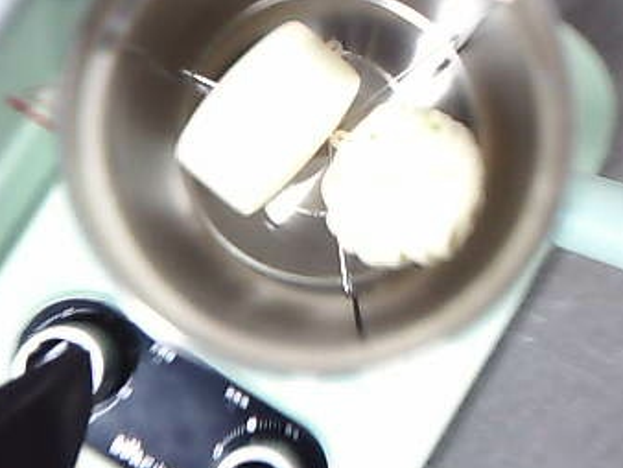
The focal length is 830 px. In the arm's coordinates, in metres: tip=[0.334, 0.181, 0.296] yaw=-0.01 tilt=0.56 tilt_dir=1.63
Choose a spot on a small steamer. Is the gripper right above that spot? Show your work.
Small steamer: pixel (317, 109)
Where the gripper would land: (404, 351)
Error right in the image ~ -0.027 m
Error up in the image ~ 0.074 m
Image right, in the arm's axes = (cos(yaw), sin(yaw)) = (cos(-0.01), sin(-0.01)) = (1.000, -0.010)
Image up, in the arm's axes = (-sin(yaw), cos(yaw)) = (0.010, 1.000)
Move = error right * image right + error up * image up = -0.027 * (1.000, -0.010) + 0.074 * (0.010, 1.000) = (-0.026, 0.074) m
Target = tip + move = (0.334, 0.181) + (-0.026, 0.074) = (0.308, 0.255) m
Length of the move = sqrt((-0.026)**2 + 0.074**2) = 0.078 m
Lined up (within 0.02 m)? 0.078 >= 0.02, so no
